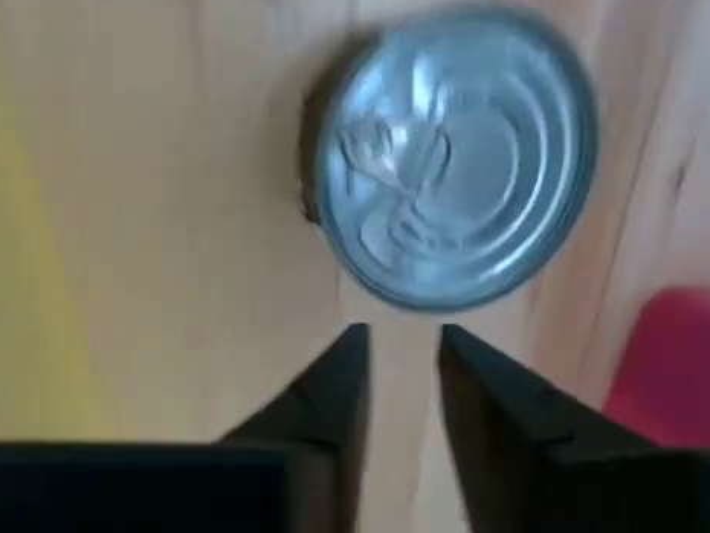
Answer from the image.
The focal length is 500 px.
how far ahead along the gripper direction is the tin can

43 mm.

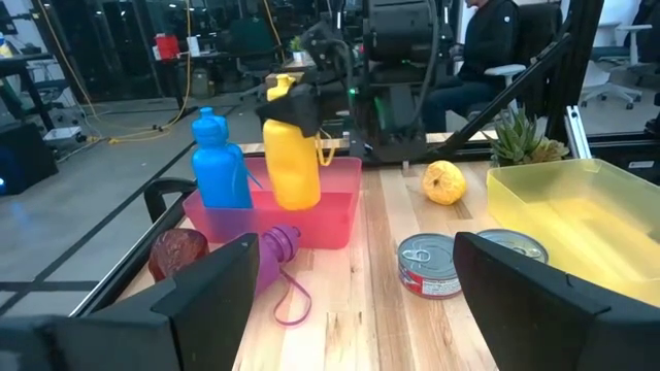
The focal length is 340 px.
how far ahead along the gripper direction is the purple bottle

270 mm.

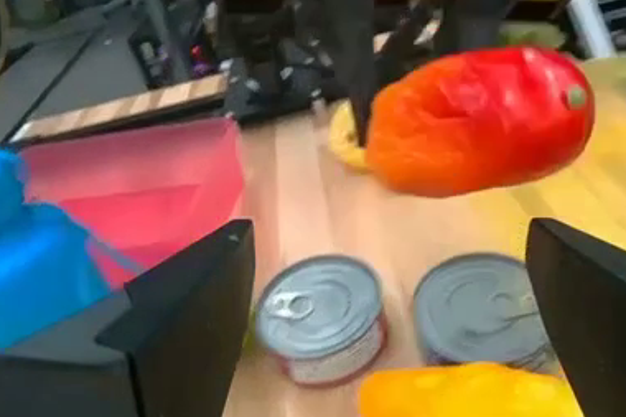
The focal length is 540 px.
how far ahead along the gripper direction is the can seen at (320, 307)

195 mm.

